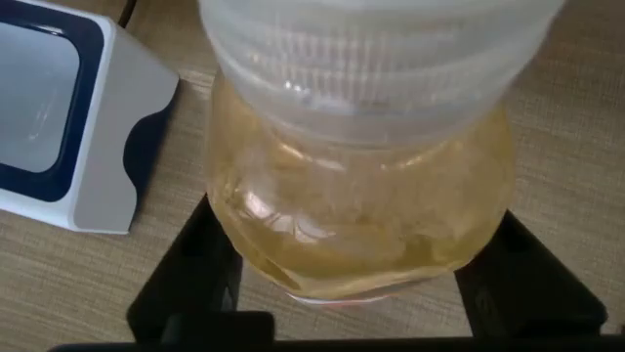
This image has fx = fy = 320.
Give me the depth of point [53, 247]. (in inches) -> 7.4
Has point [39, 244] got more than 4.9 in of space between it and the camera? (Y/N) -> Y
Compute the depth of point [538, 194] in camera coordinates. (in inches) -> 7.4
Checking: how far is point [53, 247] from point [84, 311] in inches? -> 1.7
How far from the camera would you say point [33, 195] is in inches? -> 5.8
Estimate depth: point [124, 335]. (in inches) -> 7.2
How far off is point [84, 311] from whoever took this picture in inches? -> 7.2
